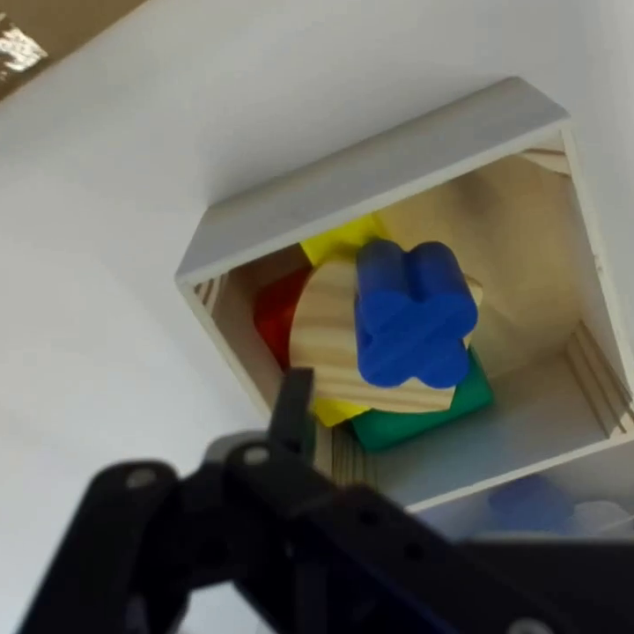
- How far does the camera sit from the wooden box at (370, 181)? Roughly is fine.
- About 21 centimeters.
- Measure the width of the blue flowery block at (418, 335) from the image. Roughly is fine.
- About 4 centimeters.
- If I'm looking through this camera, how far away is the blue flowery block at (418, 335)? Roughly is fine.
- About 20 centimeters.
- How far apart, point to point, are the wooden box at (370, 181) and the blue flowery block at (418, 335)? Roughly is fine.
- About 5 centimeters.
